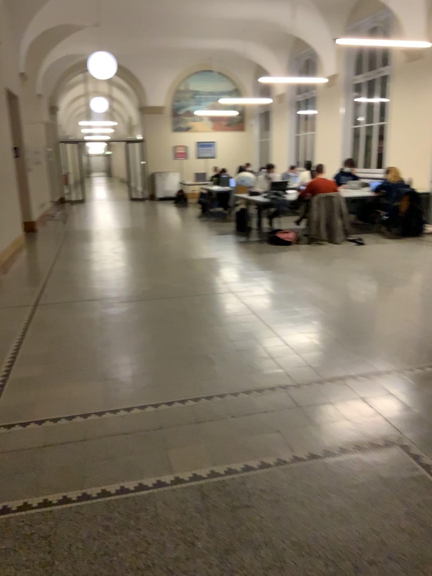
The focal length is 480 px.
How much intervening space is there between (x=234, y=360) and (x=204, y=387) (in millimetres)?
460

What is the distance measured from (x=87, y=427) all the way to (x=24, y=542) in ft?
2.64

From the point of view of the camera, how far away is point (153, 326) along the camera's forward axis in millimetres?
4148

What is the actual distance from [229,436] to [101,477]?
68 cm

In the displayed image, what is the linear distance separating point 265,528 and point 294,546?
0.14 m

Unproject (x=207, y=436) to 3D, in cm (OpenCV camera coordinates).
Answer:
(-4, 81, 251)

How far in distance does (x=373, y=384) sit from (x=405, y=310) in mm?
1657

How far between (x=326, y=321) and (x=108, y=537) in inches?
111

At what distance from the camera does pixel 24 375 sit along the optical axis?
128 inches

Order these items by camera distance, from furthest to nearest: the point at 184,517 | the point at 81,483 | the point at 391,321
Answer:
the point at 391,321
the point at 81,483
the point at 184,517

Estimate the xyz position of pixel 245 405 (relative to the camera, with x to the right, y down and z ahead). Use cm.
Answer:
(18, 73, 284)

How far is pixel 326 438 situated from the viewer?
2.48 m

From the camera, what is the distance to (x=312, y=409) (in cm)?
277

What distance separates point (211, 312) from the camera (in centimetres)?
451

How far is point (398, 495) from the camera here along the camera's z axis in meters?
2.06

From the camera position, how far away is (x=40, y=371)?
332 centimetres

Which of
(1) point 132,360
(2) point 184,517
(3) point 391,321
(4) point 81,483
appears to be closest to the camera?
(2) point 184,517

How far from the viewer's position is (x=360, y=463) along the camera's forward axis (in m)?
2.28

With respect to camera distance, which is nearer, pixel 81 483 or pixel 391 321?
pixel 81 483

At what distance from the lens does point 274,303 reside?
4.74 metres

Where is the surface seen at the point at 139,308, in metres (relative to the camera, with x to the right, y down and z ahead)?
(-0.73, 0.26, 4.63)
